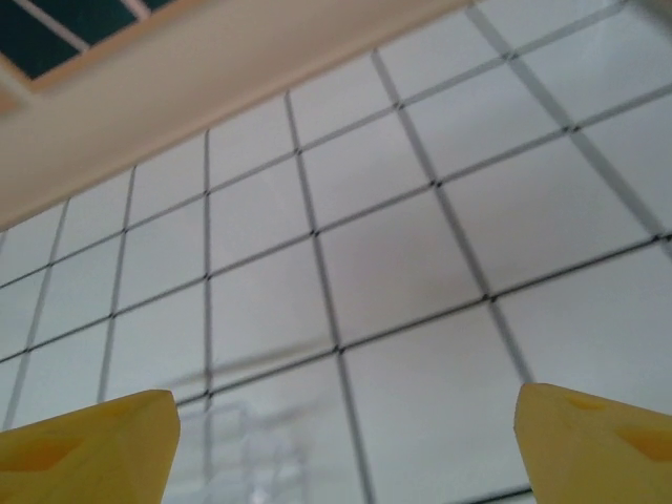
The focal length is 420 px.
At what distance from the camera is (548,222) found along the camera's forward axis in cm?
26.2

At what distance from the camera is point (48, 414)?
0.337 metres

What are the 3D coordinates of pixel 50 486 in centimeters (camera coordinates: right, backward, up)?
(-3.9, -5.7, -3.2)

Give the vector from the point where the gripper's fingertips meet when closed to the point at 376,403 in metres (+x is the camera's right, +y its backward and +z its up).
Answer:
(0.022, -0.152, -0.053)

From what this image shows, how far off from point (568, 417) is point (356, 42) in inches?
17.57

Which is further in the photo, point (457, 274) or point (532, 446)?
point (457, 274)

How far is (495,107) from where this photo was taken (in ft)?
1.067

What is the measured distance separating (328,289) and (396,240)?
0.060 m

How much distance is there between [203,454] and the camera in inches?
10.57

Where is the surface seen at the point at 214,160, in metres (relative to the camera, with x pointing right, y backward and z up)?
(-0.125, -0.428, 0.100)

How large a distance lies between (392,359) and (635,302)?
137 millimetres

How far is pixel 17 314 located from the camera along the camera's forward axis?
16.55 inches

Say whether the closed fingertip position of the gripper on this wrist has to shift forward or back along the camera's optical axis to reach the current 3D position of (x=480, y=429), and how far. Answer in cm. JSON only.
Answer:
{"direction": "forward", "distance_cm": 12.5}

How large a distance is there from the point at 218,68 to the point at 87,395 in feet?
1.119

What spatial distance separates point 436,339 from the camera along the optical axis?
0.251 meters

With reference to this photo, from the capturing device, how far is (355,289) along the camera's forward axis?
28.9cm

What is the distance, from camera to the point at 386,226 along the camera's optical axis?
306 millimetres

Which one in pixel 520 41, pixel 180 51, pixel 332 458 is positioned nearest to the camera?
pixel 332 458

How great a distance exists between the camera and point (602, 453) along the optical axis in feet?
0.208

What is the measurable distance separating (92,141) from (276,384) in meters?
0.389

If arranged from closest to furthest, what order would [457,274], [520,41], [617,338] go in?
[617,338] < [457,274] < [520,41]

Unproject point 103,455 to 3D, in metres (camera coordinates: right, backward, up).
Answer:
(-0.038, -0.067, -0.032)

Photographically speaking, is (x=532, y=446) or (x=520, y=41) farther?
(x=520, y=41)

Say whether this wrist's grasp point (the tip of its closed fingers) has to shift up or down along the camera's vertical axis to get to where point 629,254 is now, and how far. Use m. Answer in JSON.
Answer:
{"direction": "up", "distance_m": 0.035}

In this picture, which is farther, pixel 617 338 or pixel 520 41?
pixel 520 41

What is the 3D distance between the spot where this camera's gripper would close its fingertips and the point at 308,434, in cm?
17.5

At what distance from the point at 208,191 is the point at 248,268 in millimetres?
115
